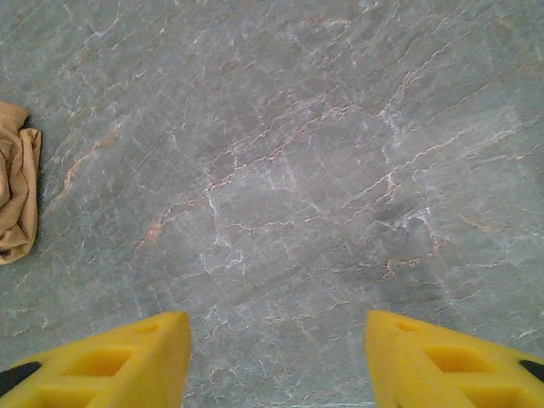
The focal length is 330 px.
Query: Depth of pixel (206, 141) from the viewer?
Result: roughly 271 mm
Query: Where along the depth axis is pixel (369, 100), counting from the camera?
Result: roughly 230 mm
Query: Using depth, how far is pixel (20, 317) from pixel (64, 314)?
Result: roughly 60 mm
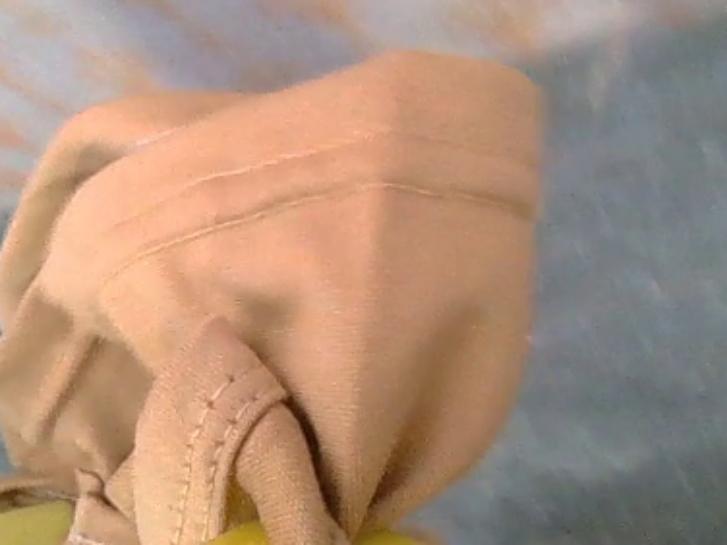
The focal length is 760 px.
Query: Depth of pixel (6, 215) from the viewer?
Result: roughly 681 mm
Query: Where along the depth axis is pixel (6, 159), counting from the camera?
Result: roughly 565 mm
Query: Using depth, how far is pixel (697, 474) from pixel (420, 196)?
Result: roughly 254 mm
